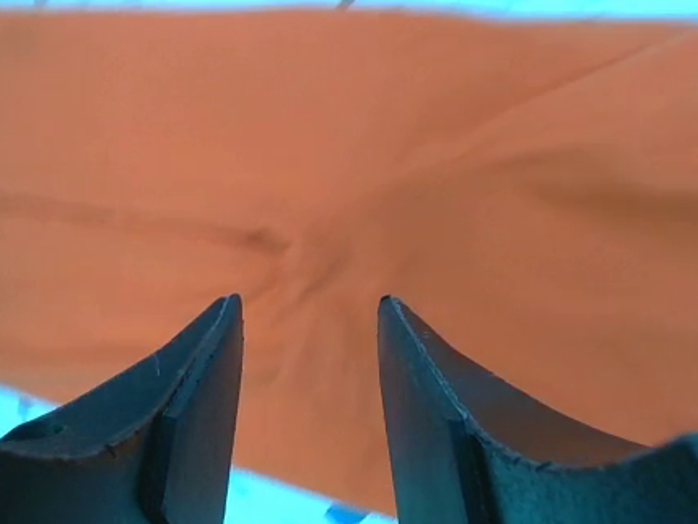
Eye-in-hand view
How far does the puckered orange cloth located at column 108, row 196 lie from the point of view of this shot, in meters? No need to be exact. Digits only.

0.32

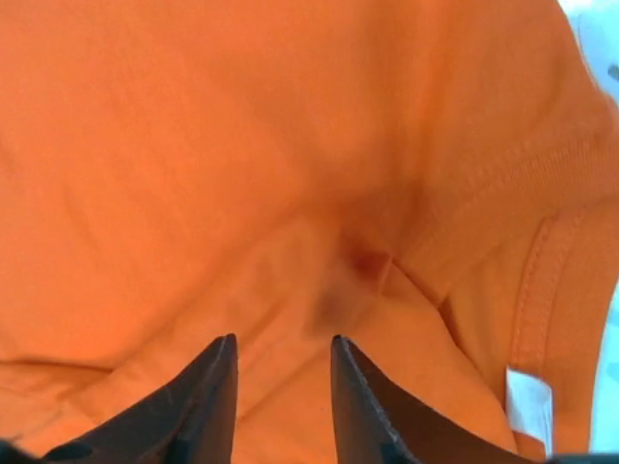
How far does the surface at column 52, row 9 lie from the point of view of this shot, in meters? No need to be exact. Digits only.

0.22

